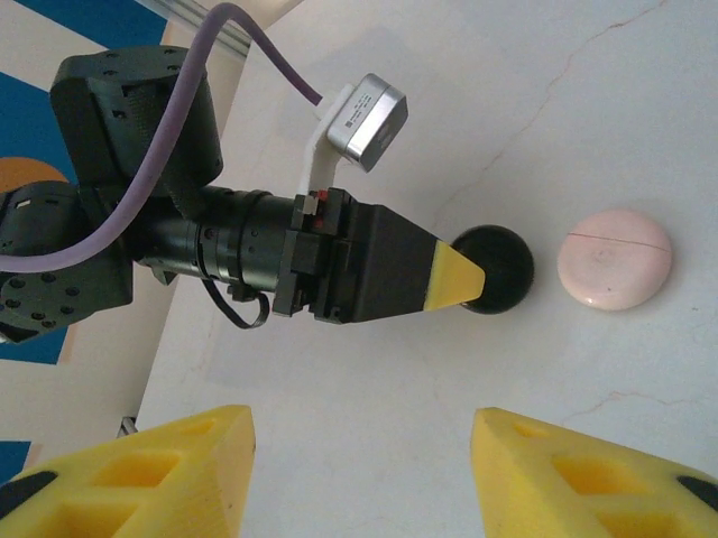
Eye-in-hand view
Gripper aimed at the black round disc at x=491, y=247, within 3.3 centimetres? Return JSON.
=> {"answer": false}
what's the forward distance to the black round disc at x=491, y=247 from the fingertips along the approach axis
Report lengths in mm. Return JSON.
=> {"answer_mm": 159}
